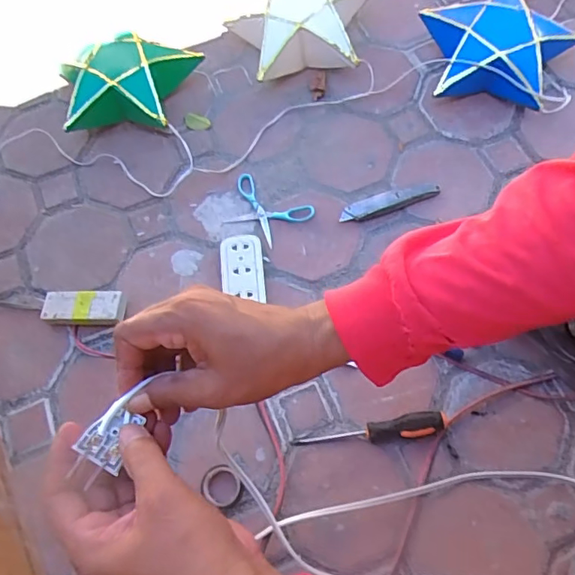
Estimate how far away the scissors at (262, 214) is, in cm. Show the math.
Edges: (237, 180), (313, 217)
True size parallel to the image plane ≈ 12.9 cm
Size in pixels = √((313 - 237)² + (217 - 180)²) = 85 px
Focal length ≈ 510 px
Depth = focal length × true size / size in pixels = 510 × 12.9 / 85 = 77.4 cm
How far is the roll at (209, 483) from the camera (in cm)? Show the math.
Edges: (221, 464), (221, 509)
True size parallel to the image plane ≈ 5.5 cm
Size in pixels = 509 - 464 = 45 px
Depth = focal length × true size / size in pixels = 510 × 5.5 / 45 = 62.3 cm
